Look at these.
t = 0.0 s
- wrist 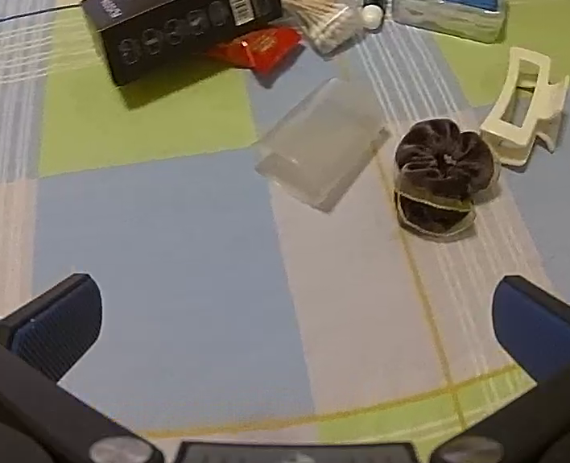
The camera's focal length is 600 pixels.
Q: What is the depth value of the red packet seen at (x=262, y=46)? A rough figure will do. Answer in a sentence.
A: In camera coordinates, the red packet seen at (x=262, y=46) has a depth of 0.40 metres.
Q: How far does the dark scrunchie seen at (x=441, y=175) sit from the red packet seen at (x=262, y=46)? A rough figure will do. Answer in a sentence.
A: The red packet seen at (x=262, y=46) and the dark scrunchie seen at (x=441, y=175) are 0.15 metres apart.
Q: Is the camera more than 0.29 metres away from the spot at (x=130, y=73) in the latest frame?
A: yes
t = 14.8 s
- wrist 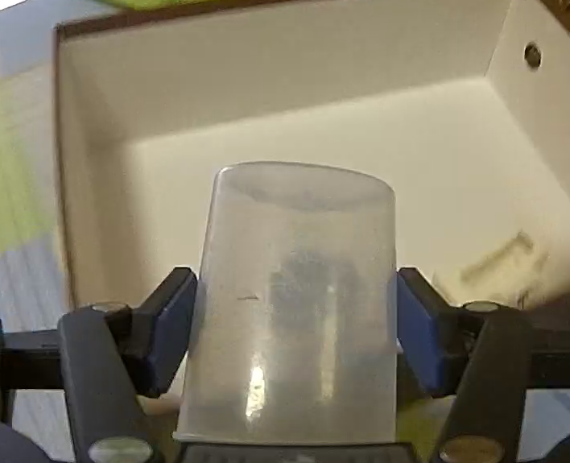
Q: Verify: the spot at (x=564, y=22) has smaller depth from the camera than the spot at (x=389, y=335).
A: no
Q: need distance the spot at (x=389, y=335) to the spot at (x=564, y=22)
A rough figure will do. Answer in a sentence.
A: The Euclidean distance from the spot at (x=389, y=335) to the spot at (x=564, y=22) measures 0.34 metres.
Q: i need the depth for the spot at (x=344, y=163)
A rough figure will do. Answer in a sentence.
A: From the viewpoint of this photo, the spot at (x=344, y=163) is 0.43 metres away.
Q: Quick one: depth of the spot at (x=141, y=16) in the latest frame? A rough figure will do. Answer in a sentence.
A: The range from the camera to the spot at (x=141, y=16) in the latest frame is 0.35 metres.
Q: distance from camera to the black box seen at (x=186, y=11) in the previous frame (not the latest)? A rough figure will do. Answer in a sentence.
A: The camera depth at the black box seen at (x=186, y=11) in the previous frame (not the latest) is 0.37 metres.
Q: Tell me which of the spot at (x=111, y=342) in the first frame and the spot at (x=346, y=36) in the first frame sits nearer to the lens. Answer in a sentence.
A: Of the spot at (x=111, y=342) in the first frame and the spot at (x=346, y=36) in the first frame, the lower depth value goes to the spot at (x=111, y=342) in the first frame.
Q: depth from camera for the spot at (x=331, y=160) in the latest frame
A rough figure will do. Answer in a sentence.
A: The spot at (x=331, y=160) in the latest frame has a depth from the camera of 0.43 metres.
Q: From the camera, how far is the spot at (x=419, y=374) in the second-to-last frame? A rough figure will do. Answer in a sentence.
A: The estimated depth of the spot at (x=419, y=374) in the second-to-last frame from the camera is 0.31 metres.
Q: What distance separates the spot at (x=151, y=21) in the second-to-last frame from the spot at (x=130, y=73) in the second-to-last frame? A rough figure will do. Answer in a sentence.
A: The Euclidean distance from the spot at (x=151, y=21) in the second-to-last frame to the spot at (x=130, y=73) in the second-to-last frame measures 0.04 metres.
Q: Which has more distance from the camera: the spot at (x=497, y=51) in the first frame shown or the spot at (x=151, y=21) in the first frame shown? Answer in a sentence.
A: Depth comparison of the spot at (x=151, y=21) in the first frame shown and the spot at (x=497, y=51) in the first frame shown: the farther is the spot at (x=497, y=51) in the first frame shown.
